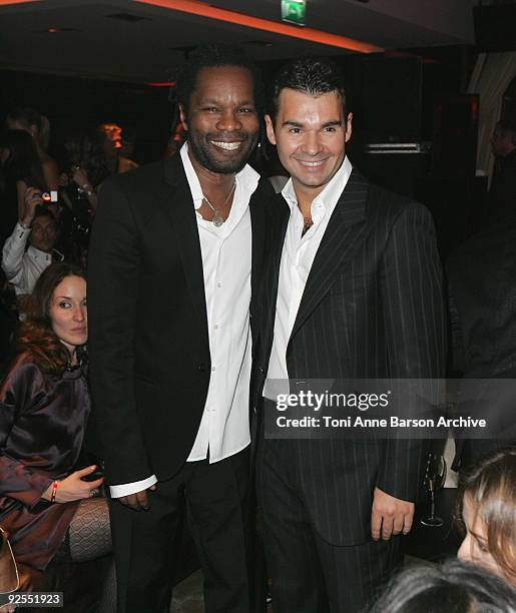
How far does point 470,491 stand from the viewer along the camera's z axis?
1.24 m

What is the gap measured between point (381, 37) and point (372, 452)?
7886 millimetres

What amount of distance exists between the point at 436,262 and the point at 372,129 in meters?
5.56

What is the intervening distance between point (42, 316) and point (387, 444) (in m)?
1.24

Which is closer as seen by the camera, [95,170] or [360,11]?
[95,170]

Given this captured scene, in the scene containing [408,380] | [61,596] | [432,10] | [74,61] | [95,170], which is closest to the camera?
[408,380]

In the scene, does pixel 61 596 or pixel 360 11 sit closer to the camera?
pixel 61 596

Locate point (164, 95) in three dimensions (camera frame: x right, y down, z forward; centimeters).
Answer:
(-166, -375, 1351)

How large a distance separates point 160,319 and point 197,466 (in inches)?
16.0

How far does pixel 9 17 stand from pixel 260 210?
6621mm

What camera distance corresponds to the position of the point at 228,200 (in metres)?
1.92

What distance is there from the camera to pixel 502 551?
1156 millimetres

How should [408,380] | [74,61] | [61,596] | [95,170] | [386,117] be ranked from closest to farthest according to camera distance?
[408,380], [61,596], [95,170], [386,117], [74,61]

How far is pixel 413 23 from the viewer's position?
25.6 ft

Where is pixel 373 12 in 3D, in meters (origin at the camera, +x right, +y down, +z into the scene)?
(1.06, -2.71, 7.00)

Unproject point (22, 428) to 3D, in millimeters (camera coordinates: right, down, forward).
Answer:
(-701, 362, 2262)

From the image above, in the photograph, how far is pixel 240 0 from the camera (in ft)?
21.2

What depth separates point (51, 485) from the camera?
2260 mm

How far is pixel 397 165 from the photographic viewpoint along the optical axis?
736 centimetres

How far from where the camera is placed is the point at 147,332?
1.84 metres

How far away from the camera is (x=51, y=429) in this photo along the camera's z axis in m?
2.31

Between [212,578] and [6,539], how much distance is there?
1.83 feet

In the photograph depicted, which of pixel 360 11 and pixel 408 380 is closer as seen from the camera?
pixel 408 380
